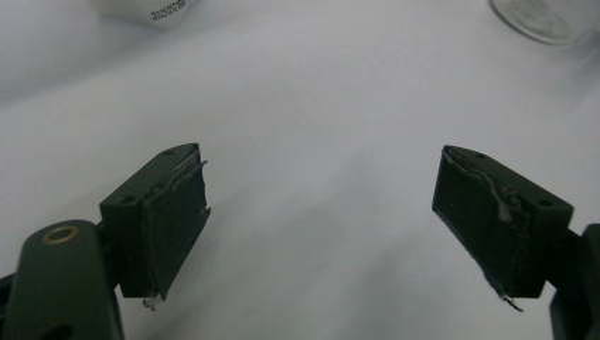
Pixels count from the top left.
the spot at pixel (x=33, y=64) depth from viewpoint (centimeters): 13.3
viewer distance to the spot at pixel (x=38, y=204) (centimeters): 10.5
the spot at pixel (x=358, y=197) range from camera (centimeters): 13.5
the spot at pixel (x=462, y=179) vs the spot at pixel (x=137, y=132) closest: spot at pixel (x=462, y=179)
the spot at pixel (x=205, y=312) observed depth (centimeters): 10.0
the spot at pixel (x=205, y=312) ↔ the spot at pixel (x=137, y=132) distance (centimeters): 7.7
the spot at pixel (x=116, y=211) camera depth (centimeters): 6.4
